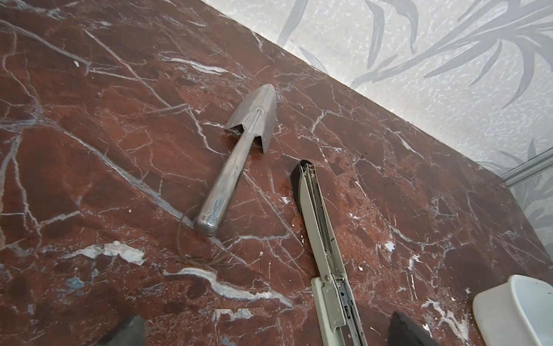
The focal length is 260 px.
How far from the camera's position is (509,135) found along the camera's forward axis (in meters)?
0.740

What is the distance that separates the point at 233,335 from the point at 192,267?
65mm

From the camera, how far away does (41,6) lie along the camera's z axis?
30.2cm

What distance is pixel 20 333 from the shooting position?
0.501 ft

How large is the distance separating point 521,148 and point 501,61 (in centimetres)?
31.3

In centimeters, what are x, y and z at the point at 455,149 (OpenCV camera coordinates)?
(52.7, -6.2, 78.2)

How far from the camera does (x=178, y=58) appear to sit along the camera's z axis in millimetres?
373

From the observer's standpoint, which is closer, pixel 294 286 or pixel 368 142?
pixel 294 286

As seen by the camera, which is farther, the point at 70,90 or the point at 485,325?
the point at 485,325

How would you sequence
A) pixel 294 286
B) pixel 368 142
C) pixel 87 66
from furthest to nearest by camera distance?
pixel 368 142 → pixel 87 66 → pixel 294 286

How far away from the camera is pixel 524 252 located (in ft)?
1.935

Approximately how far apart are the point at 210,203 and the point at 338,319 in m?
0.162

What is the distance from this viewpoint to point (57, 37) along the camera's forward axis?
28.8 centimetres

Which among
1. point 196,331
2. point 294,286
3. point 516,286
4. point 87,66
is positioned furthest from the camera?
point 516,286

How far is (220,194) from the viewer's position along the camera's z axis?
24.8 centimetres

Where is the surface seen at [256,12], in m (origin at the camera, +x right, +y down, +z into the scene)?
(-0.044, -0.311, 0.542)

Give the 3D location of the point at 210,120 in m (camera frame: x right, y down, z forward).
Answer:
(-0.088, -0.064, 0.336)

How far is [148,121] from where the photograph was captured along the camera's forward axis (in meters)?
0.288

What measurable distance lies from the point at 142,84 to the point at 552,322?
0.671m

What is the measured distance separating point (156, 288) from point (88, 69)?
0.798 ft

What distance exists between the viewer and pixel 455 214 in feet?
1.738

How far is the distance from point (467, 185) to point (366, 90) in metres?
0.326

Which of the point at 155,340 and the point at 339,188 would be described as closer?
the point at 155,340
